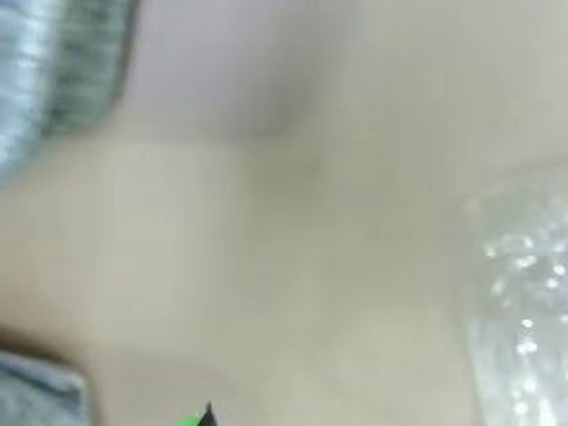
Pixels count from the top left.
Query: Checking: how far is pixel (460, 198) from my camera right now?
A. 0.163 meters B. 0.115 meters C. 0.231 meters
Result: C.
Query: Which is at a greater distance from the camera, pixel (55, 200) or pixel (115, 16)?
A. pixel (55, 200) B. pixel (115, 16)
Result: A.
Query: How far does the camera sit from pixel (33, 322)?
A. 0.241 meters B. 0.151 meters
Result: A.
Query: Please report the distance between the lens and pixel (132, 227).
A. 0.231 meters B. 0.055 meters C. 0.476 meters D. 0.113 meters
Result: A.
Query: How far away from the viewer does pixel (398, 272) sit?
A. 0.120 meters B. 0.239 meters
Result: B.
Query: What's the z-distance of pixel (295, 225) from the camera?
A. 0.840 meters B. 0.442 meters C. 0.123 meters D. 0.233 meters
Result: D.
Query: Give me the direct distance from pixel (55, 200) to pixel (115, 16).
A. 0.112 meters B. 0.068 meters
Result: B.
